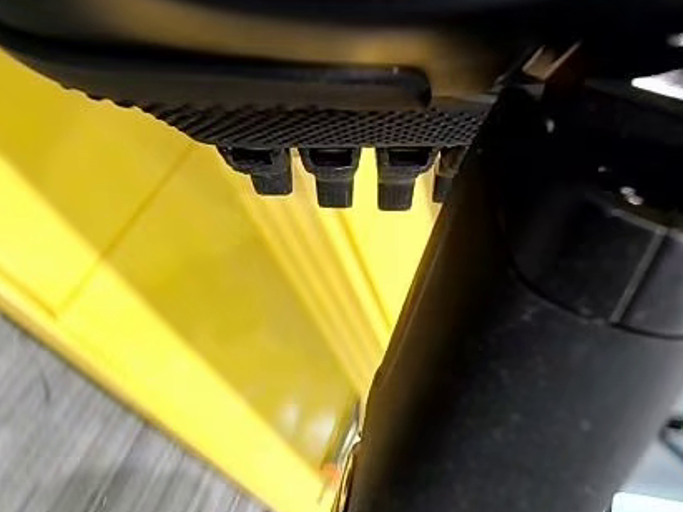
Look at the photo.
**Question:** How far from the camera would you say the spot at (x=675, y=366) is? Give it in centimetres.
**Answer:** The spot at (x=675, y=366) sits about 6.2 centimetres away.

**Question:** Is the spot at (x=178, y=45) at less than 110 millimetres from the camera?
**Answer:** yes

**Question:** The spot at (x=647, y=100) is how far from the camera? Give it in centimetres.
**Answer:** Close to 5.3 centimetres.

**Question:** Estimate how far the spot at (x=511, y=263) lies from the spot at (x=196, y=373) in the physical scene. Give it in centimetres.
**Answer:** About 71.2 centimetres apart.

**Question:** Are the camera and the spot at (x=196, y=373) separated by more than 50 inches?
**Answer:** no

